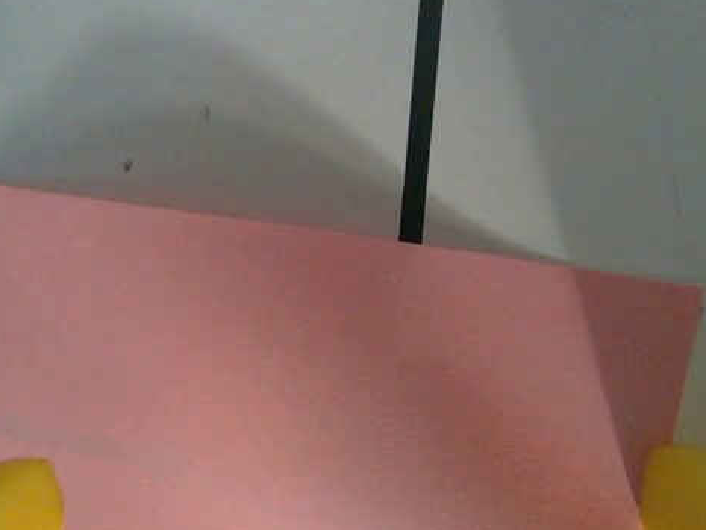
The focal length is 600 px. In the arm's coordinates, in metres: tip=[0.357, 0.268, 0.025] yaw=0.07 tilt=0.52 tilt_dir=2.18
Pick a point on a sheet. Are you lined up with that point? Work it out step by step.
Sheet: pixel (273, 394)
Spot straight below the gripper: (366, 458)
Gap right in the image ≈ -0.017 m
Gap up in the image ≈ 0.010 m
Image right, in the arm's axes = (cos(yaw), sin(yaw)) = (cos(0.07), sin(0.07)) = (0.998, 0.070)
Image up, in the arm's axes = (-sin(yaw), cos(yaw)) = (-0.070, 0.998)
Move = gap right * image right + gap up * image up = -0.017 * (0.998, 0.070) + 0.010 * (-0.070, 0.998) = (-0.018, 0.009) m
New position = tip + move = (0.357, 0.268) + (-0.018, 0.009) = (0.339, 0.277) m
Distance to move = sqrt((-0.018)^2 + 0.009^2) = 0.02012 m
Lined up (within 0.02 m)? 0.02012 >= 0.02, so no
